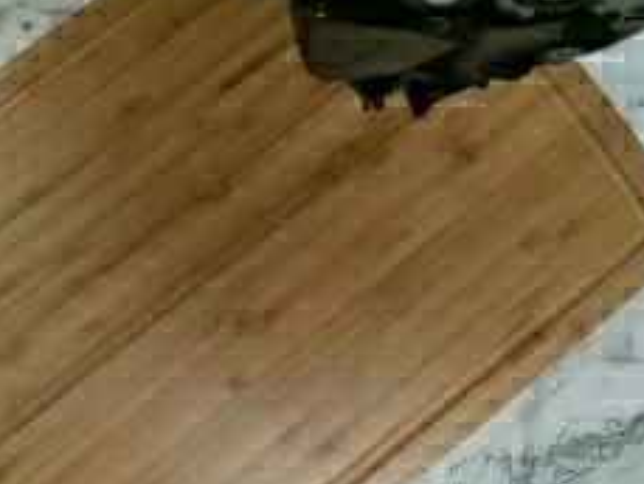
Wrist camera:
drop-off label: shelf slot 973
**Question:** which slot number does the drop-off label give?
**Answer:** the label says slot 973.

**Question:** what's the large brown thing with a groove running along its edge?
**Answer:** it's a cutting board.

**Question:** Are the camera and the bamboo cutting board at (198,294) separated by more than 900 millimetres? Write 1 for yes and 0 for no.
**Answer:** 0

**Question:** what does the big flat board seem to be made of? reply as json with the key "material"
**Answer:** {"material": "bamboo"}

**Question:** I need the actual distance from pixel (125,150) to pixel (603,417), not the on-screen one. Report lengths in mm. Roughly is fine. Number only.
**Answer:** 271

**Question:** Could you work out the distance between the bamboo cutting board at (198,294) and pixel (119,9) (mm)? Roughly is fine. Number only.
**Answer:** 160

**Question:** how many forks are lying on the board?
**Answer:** none at all

